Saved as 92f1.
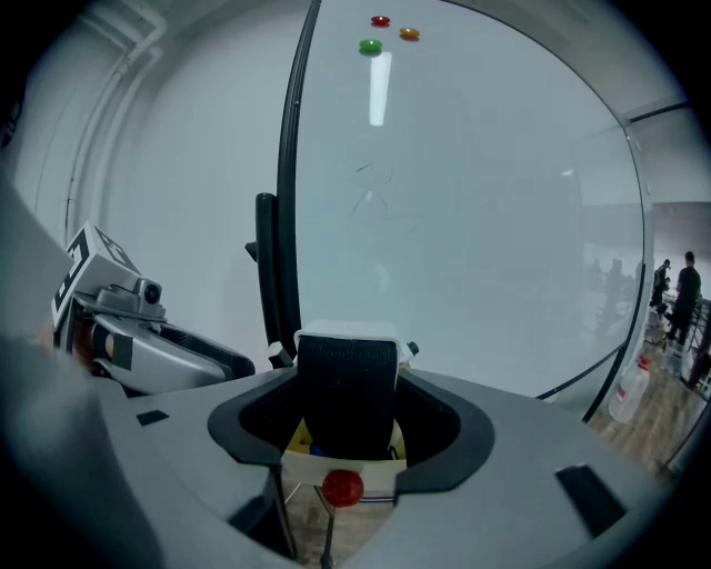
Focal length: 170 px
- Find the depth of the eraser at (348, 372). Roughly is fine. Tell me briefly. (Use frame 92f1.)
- The depth of the eraser at (348, 372) is 3 inches.
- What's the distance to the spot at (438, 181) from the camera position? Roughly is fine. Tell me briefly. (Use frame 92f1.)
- The spot at (438, 181) sits 6 inches from the camera.
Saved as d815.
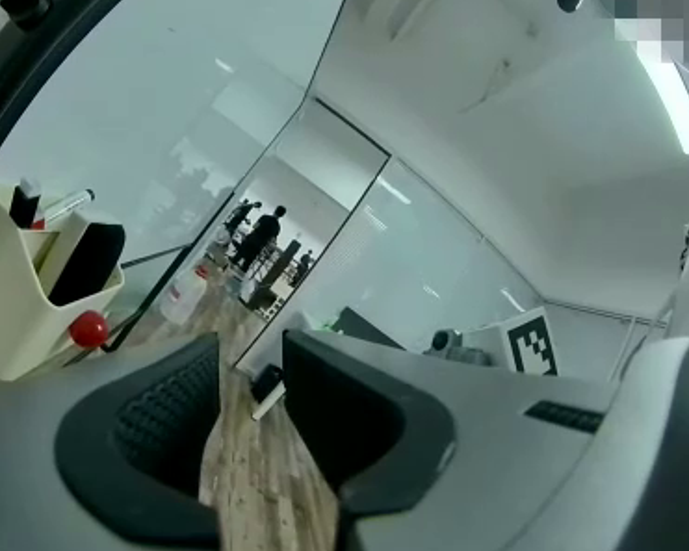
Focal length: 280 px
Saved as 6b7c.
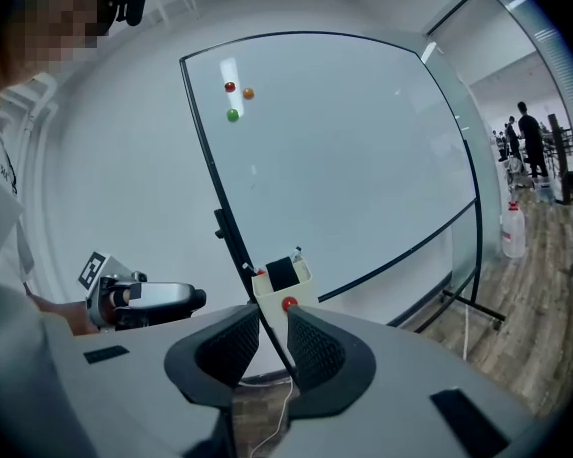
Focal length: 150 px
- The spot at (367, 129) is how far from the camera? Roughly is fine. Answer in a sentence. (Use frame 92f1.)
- Looking through the camera, the spot at (367, 129) is about 5 inches away.
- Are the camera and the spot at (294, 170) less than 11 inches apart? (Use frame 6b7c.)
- no
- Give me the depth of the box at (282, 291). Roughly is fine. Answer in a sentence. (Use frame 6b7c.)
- The distance from the camera to the box at (282, 291) comes out to 11 inches.
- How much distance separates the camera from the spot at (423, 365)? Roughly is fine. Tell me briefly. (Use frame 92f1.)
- The spot at (423, 365) is at a depth of 7 inches.
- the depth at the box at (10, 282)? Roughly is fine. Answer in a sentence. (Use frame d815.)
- The box at (10, 282) lies at roughly 4 inches from the camera.
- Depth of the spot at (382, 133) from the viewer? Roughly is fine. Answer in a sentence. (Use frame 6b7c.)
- The z-distance from the camera to the spot at (382, 133) is 15 inches.
